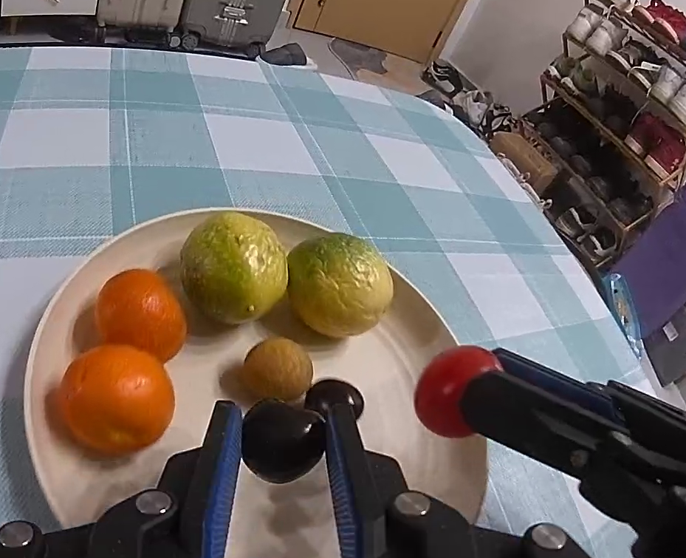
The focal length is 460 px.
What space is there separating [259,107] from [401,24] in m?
2.729

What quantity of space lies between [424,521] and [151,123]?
14.01 inches

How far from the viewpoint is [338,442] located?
0.100 meters

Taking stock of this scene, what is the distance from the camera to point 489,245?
414 millimetres

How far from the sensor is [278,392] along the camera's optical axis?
0.202 metres

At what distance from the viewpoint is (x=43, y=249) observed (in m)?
0.216

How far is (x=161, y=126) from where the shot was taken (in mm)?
334

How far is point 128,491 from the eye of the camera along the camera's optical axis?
15.6cm

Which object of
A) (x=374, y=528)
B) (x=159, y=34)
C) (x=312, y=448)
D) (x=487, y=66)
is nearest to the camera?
(x=374, y=528)

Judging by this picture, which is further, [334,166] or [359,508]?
[334,166]

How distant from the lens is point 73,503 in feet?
0.432

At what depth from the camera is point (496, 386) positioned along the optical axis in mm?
139

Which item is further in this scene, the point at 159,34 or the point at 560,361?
the point at 159,34

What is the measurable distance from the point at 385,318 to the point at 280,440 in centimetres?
15.7

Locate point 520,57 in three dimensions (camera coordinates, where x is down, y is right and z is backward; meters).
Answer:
(-1.337, 1.111, -2.383)

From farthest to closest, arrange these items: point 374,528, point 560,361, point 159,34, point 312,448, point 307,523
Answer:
point 159,34 → point 560,361 → point 307,523 → point 312,448 → point 374,528

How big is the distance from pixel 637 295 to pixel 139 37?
88.48 inches

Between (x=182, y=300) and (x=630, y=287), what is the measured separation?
5.927ft

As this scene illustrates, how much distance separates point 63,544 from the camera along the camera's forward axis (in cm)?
5.9

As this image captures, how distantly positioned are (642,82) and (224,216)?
1.846 metres

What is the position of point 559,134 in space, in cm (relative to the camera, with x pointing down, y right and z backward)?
(-65.7, 100.5, -184.3)

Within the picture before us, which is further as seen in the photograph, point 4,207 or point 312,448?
point 4,207

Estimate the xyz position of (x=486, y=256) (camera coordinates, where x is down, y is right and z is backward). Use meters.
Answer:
(-0.021, 0.131, -0.399)
